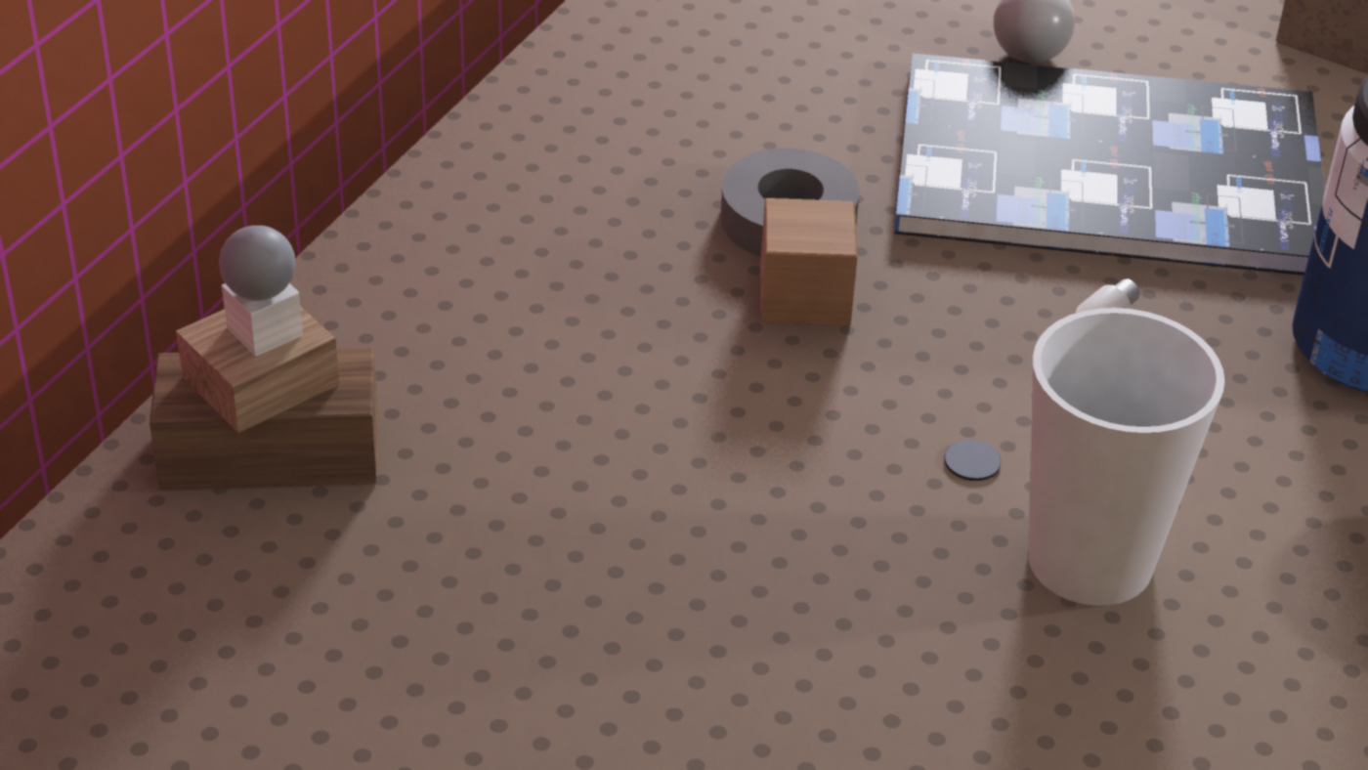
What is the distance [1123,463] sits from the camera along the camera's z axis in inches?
37.27

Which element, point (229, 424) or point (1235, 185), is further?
point (1235, 185)

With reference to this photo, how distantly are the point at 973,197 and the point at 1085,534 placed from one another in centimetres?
26.5

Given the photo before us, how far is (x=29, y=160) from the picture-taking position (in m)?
1.094

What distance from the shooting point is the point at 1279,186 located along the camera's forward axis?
121.4cm

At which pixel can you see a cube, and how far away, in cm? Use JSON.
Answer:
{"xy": [808, 262], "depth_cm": 111.6}

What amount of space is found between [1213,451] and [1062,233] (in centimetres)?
15.2

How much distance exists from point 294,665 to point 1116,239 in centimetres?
45.5

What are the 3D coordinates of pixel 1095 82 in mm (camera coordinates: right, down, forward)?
(213, -157, 1278)

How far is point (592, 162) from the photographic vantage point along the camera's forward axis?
123.1 centimetres

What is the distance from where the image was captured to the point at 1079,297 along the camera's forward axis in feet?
3.815

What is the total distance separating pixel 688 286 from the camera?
3.804 ft

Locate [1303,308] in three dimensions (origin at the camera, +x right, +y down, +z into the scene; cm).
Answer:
(28.2, -3.5, 112.1)

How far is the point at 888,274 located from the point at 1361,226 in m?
0.223

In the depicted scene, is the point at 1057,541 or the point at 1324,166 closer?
the point at 1057,541

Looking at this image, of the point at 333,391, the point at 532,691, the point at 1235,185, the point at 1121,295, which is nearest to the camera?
the point at 532,691

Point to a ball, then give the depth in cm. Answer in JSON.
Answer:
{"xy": [257, 263], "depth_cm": 98.2}

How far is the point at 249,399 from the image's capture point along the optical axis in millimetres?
1007

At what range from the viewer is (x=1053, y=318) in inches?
45.30
